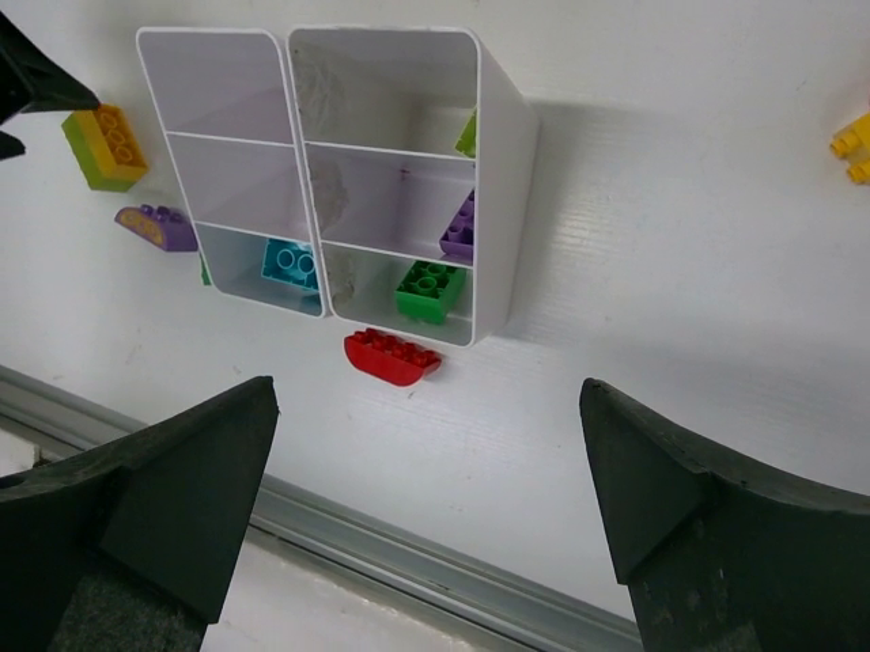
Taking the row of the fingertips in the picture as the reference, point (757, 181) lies above it.
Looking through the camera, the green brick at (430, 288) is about 338 millimetres away.
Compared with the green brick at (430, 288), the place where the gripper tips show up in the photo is lower.
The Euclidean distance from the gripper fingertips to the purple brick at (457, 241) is 173 millimetres.
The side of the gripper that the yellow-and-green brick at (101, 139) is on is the left.
